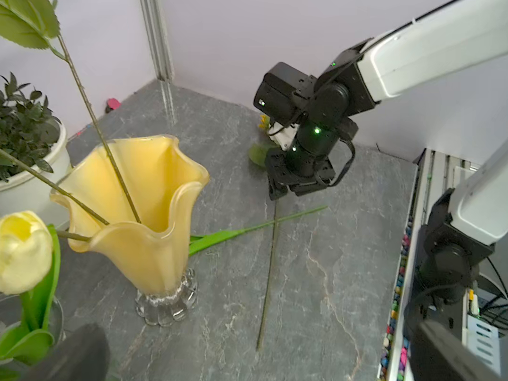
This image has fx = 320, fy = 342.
Switching sharp focus from the white-yellow tulip at pixel (16,238) to the pale-yellow vase at pixel (146,248), should the focus distance move nearer or farther?
farther
In the camera's image, would moving the white-yellow tulip at pixel (16,238) straight to the left head it toward the pale-yellow vase at pixel (146,248)?
no
If this photo were flipped vertically, which side of the white-yellow tulip at pixel (16,238) would the pale-yellow vase at pixel (146,248) appear on, right or left?
right
